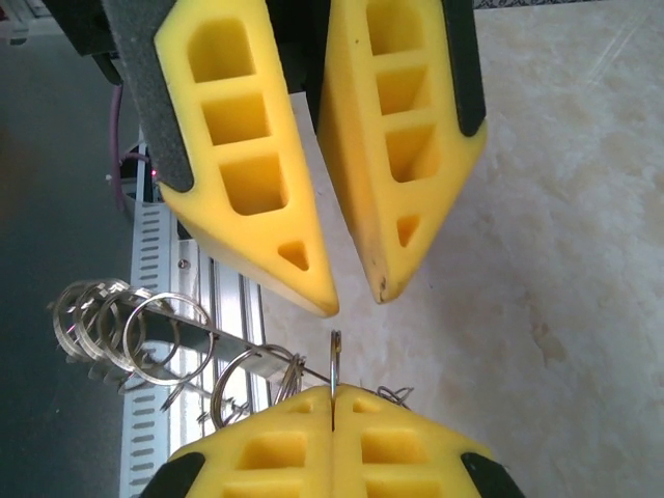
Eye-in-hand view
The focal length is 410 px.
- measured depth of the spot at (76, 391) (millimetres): 366
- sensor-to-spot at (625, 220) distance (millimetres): 469
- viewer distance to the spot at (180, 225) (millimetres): 440
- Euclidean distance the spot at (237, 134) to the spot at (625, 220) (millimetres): 531
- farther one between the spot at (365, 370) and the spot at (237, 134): spot at (365, 370)
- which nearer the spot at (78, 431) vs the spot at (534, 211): spot at (78, 431)
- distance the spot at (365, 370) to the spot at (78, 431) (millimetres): 259
